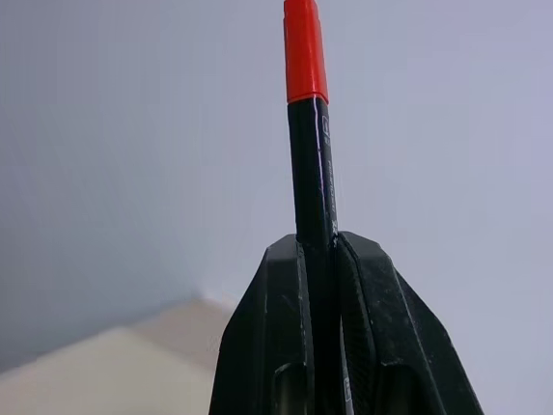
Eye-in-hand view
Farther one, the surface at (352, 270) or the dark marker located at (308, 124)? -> the dark marker located at (308, 124)
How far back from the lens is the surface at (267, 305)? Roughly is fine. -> roughly 65 millimetres
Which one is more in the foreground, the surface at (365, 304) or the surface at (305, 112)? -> the surface at (365, 304)
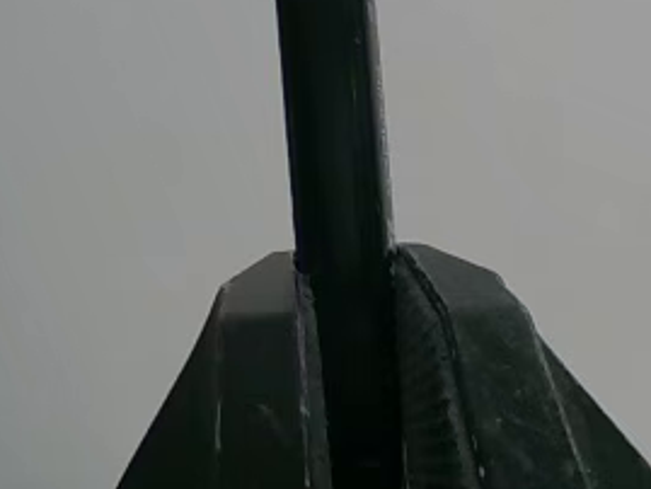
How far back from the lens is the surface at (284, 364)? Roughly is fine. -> roughly 73 millimetres
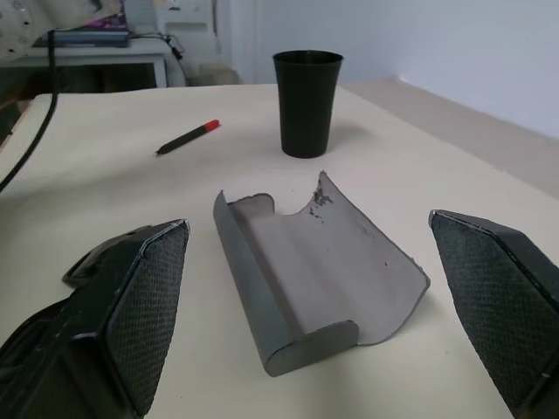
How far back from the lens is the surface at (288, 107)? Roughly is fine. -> roughly 426 millimetres
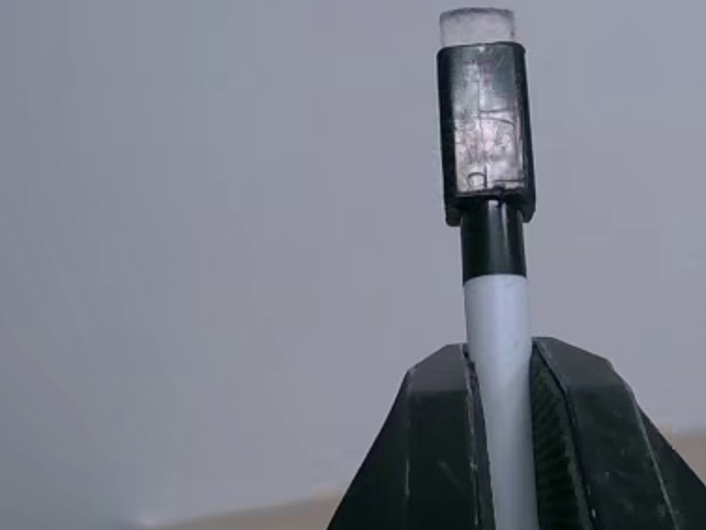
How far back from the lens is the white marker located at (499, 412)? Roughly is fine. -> roughly 88 millimetres
